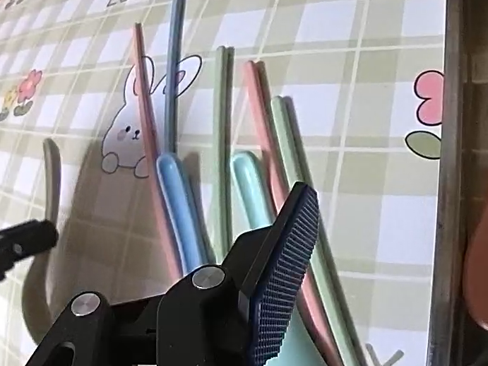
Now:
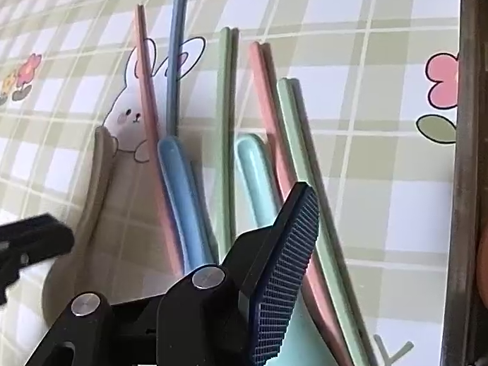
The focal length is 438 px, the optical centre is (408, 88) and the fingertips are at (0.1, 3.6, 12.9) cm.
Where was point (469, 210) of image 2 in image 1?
[454, 223]
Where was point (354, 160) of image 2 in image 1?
[345, 176]
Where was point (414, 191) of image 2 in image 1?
[403, 205]
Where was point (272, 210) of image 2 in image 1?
[267, 224]
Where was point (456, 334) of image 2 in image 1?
[441, 343]
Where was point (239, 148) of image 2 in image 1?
[235, 165]
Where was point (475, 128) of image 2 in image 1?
[459, 142]
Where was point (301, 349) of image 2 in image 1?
[295, 357]
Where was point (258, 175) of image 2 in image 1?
[253, 190]
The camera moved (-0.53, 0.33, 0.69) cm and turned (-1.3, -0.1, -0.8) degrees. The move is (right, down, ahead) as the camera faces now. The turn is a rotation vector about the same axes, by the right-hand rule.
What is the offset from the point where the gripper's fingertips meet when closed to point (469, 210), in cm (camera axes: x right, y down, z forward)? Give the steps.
Same point in image 1: (454, 223)
Lens distortion: too large to triangulate
Depth by eye ~ 14.2 cm
Right of the camera ~ 2.1 cm
Down from the camera ~ 4.1 cm
From the fingertips = (right, down, depth) - fingertips = (2.1, 4.1, 14.2) - (0.1, 3.6, 12.9) = (2.0, 0.5, 1.3) cm
If I closed now, would that point be between the fingertips? maybe
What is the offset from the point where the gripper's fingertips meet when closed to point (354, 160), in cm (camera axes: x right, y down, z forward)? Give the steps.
Same point in image 1: (345, 176)
Lens distortion: small
With the camera's turn undone = (345, 176) rotated by (1.3, 0.1, 0.8) degrees = (345, 165)
Shift in x = 345 - 354 = -9 px, too small to triangulate
Depth by eye ~ 20.4 cm
Right of the camera = (x - centre x) * depth / focal length = (354 - 408) * 20.4 / 438 = -2.5 cm
Down from the camera = (y - centre y) * depth / focal length = (160 - 88) * 20.4 / 438 = 3.4 cm
From the fingertips = (right, down, depth) - fingertips = (-2.5, 3.4, 20.4) - (0.1, 3.6, 12.9) = (-2.6, -0.2, 7.5) cm
If I closed now, would that point be between the fingertips? no
